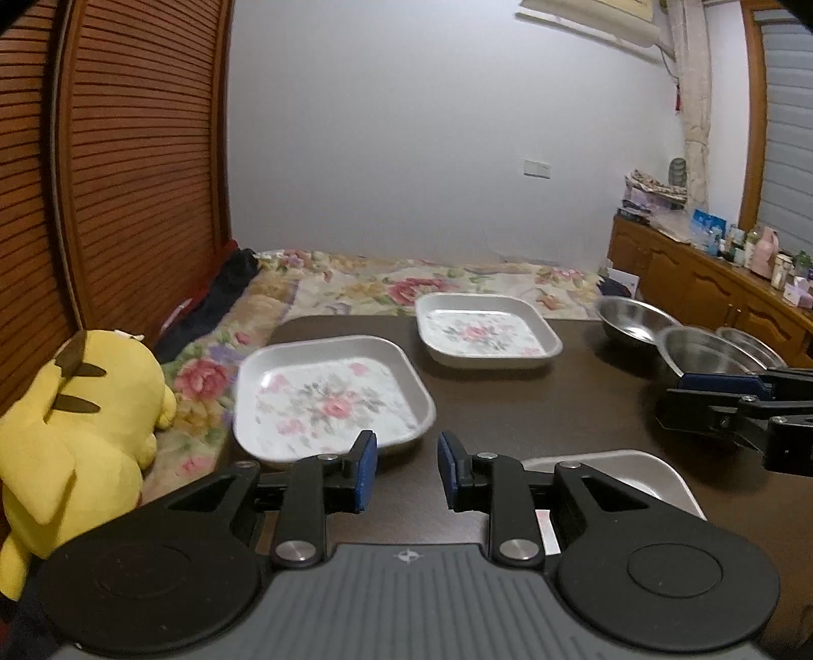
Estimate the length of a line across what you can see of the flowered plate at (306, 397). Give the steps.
Real size ≈ 15.5 cm
Edge pixels: (236, 410), (423, 385)
Size in the image = √((423 - 236)² + (410 - 385)²) = 189 px
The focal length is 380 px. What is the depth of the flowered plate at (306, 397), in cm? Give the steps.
Distance = focal length · real size / size in the image = 380 · 15.5 / 189 = 31.2 cm
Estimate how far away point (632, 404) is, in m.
0.329
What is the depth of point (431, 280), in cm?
135.2
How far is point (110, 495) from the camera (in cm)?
37.3
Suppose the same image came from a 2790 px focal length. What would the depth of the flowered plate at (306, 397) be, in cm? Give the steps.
Distance = focal length · real size / size in the image = 2790 · 15.5 / 189 = 228.8 cm
